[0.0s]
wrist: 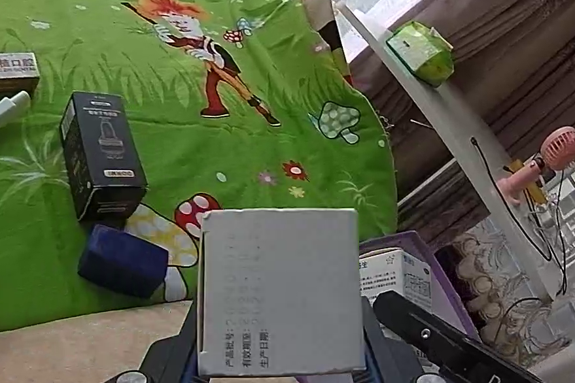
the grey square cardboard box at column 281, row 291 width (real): 3.9 cm.
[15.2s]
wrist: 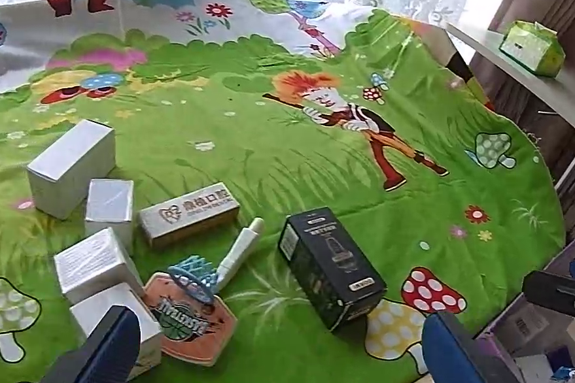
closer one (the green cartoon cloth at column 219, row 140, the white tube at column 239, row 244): The white tube.
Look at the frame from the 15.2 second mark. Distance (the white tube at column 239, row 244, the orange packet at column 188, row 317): 7.4 cm.
